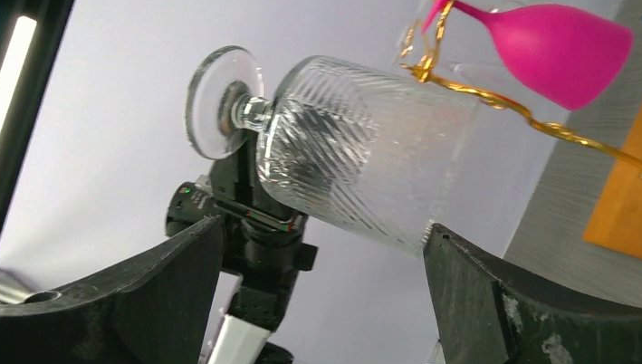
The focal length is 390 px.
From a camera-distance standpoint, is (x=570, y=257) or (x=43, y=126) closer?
(x=570, y=257)

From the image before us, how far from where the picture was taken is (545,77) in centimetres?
35.0

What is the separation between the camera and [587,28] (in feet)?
1.09

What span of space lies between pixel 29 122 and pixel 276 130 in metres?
2.83

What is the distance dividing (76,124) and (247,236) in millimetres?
628

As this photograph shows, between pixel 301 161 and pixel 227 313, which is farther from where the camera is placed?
pixel 227 313

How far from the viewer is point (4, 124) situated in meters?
2.28

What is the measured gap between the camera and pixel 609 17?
74.4 cm

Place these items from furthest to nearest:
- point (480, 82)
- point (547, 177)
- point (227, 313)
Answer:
point (480, 82) → point (547, 177) → point (227, 313)

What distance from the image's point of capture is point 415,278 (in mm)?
806

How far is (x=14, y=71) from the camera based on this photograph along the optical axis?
7.174 feet

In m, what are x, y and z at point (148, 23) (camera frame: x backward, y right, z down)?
(-0.756, -0.331, -0.304)

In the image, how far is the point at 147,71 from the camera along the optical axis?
0.77 m

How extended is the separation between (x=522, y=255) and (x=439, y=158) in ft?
2.07

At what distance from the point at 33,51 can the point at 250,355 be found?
2628 mm

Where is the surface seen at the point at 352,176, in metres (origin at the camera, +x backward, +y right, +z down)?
(-0.141, 0.012, -0.002)

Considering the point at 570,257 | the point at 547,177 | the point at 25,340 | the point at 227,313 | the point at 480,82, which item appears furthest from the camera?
the point at 480,82

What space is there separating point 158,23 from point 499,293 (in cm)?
82.6

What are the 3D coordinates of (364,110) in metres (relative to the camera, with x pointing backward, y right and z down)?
(-0.140, 0.016, -0.026)

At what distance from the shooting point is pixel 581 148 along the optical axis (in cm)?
62.3

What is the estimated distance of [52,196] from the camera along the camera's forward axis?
791 mm

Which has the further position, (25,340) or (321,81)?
(321,81)

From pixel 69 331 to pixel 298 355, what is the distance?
0.83m
